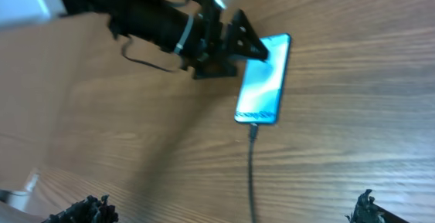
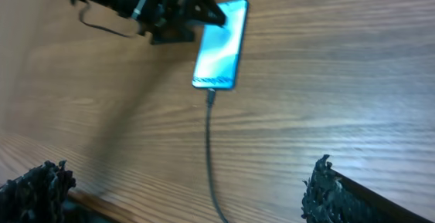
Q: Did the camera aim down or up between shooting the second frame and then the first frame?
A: up
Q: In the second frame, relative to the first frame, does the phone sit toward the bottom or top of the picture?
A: top
